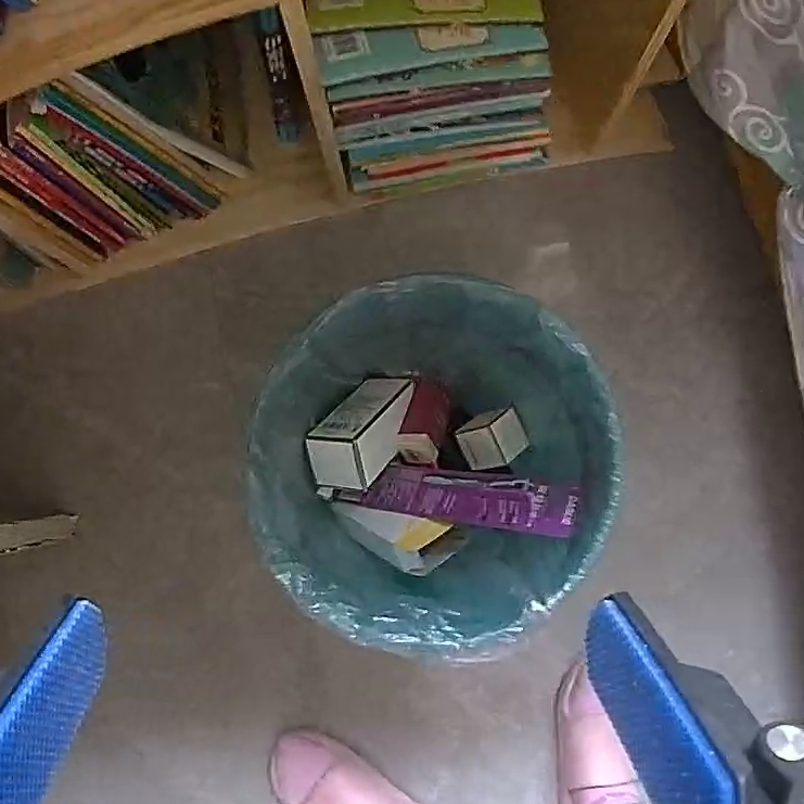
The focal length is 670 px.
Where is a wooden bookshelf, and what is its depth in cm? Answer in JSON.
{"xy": [599, 107], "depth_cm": 59.7}
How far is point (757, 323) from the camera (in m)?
0.660
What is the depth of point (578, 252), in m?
0.684
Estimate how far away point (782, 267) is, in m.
0.502
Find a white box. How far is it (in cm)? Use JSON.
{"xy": [352, 446], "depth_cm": 52.5}
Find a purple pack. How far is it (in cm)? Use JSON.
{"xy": [472, 499], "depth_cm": 49.8}
